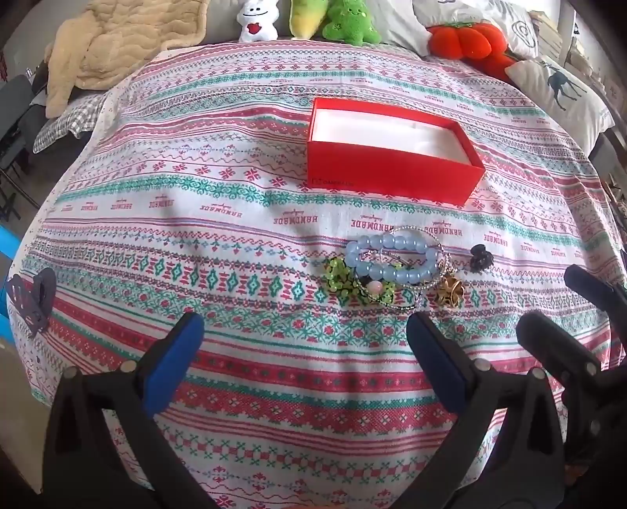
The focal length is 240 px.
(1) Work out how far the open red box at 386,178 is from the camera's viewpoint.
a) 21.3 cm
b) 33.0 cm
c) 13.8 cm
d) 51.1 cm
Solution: a) 21.3 cm
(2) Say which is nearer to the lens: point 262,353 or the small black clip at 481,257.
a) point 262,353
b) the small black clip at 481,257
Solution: a) point 262,353
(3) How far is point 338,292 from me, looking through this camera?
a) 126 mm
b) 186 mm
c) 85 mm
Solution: b) 186 mm
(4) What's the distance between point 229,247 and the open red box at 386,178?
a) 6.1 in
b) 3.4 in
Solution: a) 6.1 in
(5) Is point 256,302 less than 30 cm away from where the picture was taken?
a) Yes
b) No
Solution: a) Yes
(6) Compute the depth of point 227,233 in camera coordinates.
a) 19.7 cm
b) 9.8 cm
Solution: a) 19.7 cm
